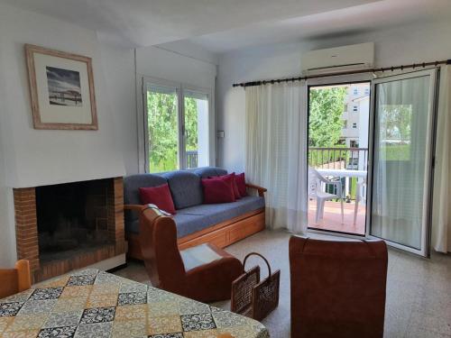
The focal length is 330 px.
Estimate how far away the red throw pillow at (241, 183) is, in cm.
498.4
